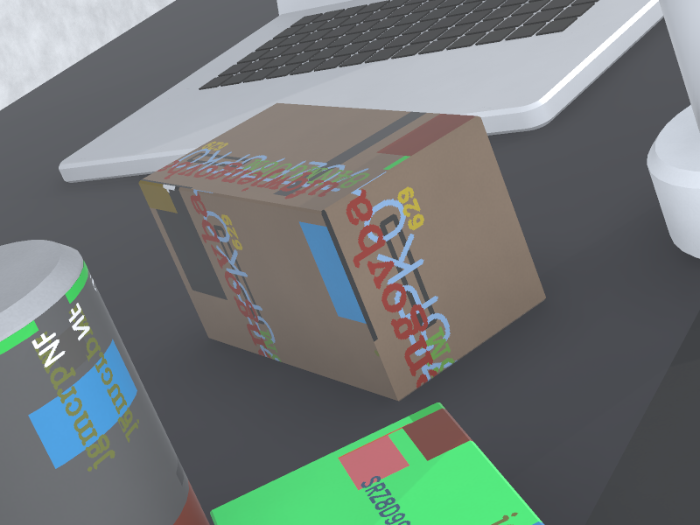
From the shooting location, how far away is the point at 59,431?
1.305 feet

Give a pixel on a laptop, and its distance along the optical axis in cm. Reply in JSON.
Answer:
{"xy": [383, 69], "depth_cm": 85.0}

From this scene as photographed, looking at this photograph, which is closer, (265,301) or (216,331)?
(265,301)

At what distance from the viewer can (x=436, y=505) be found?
39.5 centimetres

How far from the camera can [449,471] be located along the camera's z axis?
0.408 metres

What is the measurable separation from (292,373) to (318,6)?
1.724 ft

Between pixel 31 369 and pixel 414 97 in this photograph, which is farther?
pixel 414 97

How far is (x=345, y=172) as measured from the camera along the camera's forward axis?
520 millimetres

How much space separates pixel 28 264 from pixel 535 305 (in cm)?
19.5

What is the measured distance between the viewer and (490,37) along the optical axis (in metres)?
0.826

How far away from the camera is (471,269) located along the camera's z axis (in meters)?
0.528

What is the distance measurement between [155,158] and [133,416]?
46.3 centimetres

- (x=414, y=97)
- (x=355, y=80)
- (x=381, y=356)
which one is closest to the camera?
(x=381, y=356)

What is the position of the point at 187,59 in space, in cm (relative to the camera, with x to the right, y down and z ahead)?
(-11.4, -14.3, 111.5)

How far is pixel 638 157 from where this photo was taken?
0.635 meters

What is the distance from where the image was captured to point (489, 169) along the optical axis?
527 millimetres

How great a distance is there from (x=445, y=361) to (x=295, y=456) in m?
0.059

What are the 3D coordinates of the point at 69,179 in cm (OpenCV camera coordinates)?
(-16.3, -4.8, 92.2)
